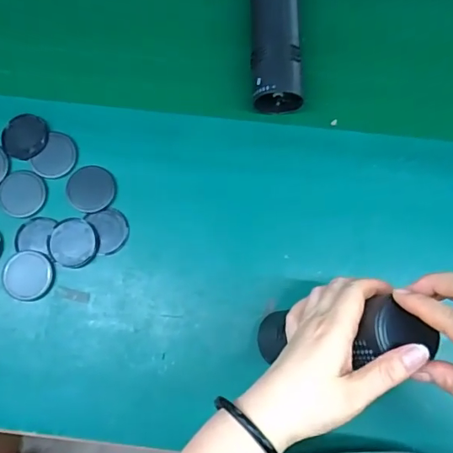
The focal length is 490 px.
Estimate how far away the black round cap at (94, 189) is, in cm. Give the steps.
Edges: (65, 189), (117, 189)
Physical size ≈ 5.5 cm
Apparent size = 117 − 65 = 52 px
Distance from the camera = focal length × physical size ÷ apparent size = 490 × 5.5 ÷ 52 = 51.8 cm
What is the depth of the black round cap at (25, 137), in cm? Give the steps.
Edges: (1, 137), (48, 137)
Physical size ≈ 5.2 cm
Apparent size = 48 − 1 = 47 px
Distance from the camera = focal length × physical size ÷ apparent size = 490 × 5.2 ÷ 47 = 54.2 cm
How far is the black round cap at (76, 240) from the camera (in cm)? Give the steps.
Edges: (48, 243), (98, 243)
Physical size ≈ 5.3 cm
Apparent size = 98 − 48 = 50 px
Distance from the camera = focal length × physical size ÷ apparent size = 490 × 5.3 ÷ 50 = 51.9 cm
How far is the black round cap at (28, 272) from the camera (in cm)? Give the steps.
Edges: (1, 275), (54, 275)
Physical size ≈ 5.5 cm
Apparent size = 54 − 1 = 53 px
Distance from the camera = focal length × physical size ÷ apparent size = 490 × 5.5 ÷ 53 = 50.8 cm
